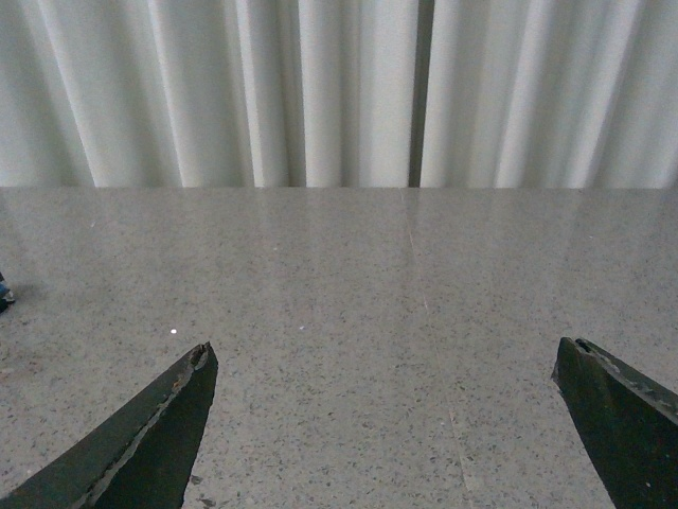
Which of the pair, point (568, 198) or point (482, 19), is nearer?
point (482, 19)

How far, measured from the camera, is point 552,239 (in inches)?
19.83

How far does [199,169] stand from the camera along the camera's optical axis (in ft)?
2.209

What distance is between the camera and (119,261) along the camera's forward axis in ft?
1.522

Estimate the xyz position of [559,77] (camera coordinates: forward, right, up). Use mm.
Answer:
(599, 316, 260)

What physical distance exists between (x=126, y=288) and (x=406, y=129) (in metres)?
0.444

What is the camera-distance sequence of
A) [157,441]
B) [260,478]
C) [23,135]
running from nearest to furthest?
[157,441], [260,478], [23,135]

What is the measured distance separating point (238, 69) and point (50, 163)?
1.162ft

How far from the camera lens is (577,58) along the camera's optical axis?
23.06 inches

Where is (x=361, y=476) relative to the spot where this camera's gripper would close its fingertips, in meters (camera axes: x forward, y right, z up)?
(0.145, 0.005, -0.105)

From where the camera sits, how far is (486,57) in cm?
59.1

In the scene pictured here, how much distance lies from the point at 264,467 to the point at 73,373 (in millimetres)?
173

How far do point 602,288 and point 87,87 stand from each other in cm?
71.1

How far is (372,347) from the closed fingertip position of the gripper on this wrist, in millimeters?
247

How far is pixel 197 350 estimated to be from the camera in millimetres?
93

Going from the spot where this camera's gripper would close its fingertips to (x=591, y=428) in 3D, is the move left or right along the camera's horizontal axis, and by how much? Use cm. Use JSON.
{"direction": "right", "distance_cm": 4.5}

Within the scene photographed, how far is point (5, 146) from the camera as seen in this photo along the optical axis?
0.652 metres

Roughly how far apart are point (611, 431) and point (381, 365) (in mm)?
247

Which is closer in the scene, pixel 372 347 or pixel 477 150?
pixel 372 347

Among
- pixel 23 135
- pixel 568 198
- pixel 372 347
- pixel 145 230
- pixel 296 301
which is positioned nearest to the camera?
pixel 372 347

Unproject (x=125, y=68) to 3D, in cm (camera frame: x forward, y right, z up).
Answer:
(62.0, -31.7, 28.3)

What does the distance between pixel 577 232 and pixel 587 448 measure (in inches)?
19.56

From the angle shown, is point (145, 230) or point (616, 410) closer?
point (616, 410)

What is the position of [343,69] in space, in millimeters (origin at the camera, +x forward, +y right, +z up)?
(611, 6, 276)

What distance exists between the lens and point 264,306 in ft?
1.279

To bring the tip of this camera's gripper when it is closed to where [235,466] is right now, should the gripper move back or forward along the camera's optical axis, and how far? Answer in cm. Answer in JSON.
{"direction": "forward", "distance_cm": 15.1}

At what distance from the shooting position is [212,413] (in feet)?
0.933
